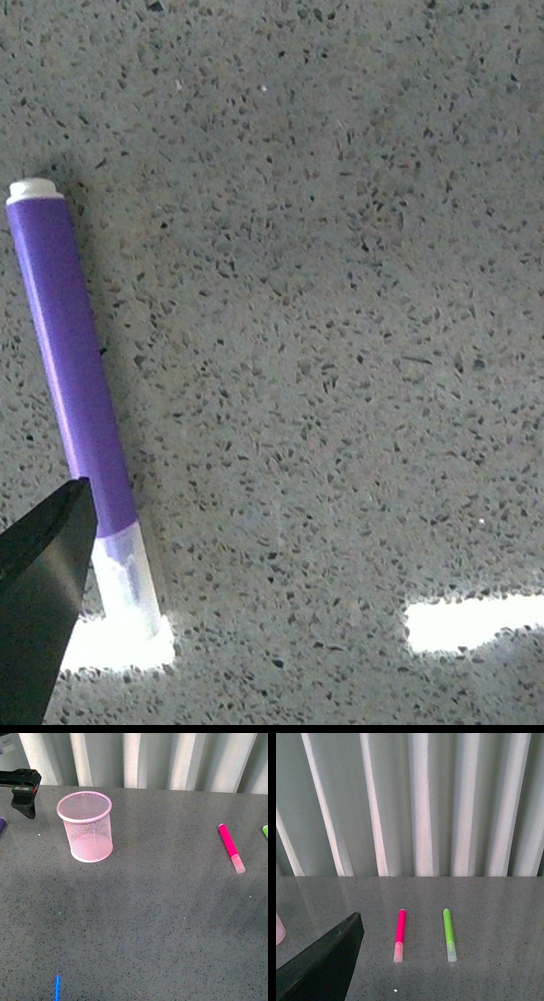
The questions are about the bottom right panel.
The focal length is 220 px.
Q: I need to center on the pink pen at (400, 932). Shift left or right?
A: Left!
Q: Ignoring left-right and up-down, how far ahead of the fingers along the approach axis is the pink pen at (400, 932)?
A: The pink pen at (400, 932) is 24.7 centimetres ahead.
